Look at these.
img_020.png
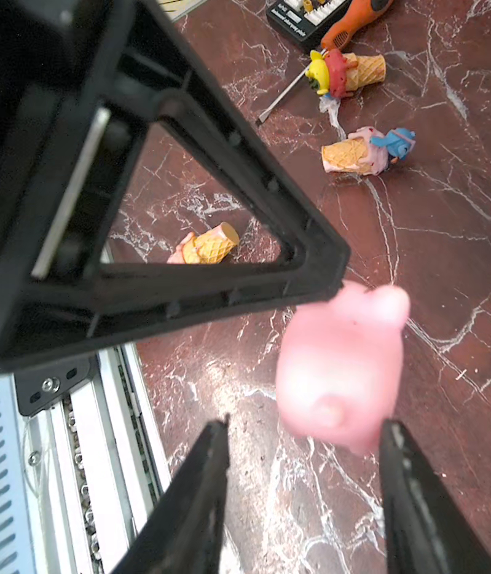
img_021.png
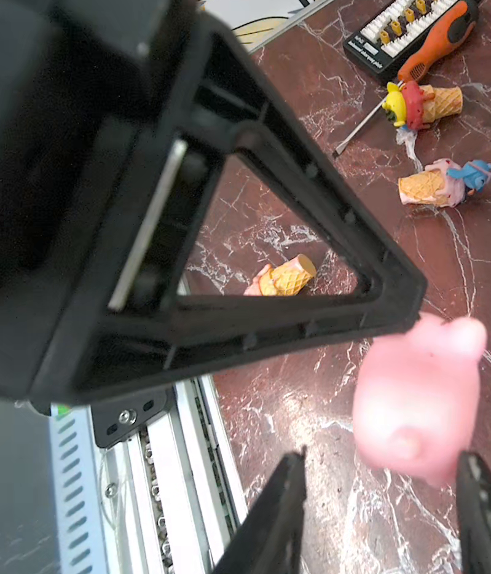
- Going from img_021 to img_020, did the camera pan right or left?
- Right.
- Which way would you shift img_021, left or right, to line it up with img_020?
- Left.
